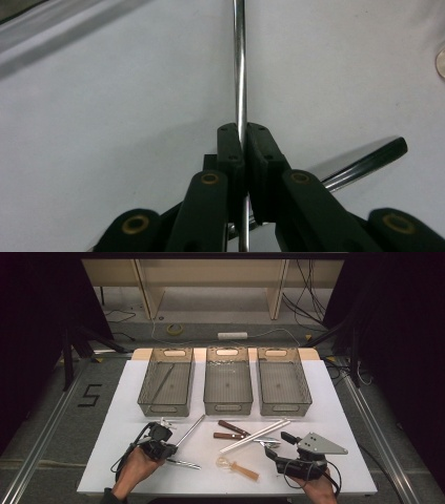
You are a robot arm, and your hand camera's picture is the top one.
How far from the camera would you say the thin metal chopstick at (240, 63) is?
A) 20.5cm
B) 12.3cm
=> B)
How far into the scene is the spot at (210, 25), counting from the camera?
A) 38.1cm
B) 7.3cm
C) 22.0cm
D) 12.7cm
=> D)
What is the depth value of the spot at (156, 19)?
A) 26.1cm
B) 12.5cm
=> B)
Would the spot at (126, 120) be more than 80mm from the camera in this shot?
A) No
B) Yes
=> B)
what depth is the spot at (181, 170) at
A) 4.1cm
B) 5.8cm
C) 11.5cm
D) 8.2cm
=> C)
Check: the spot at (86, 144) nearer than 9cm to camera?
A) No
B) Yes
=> A)
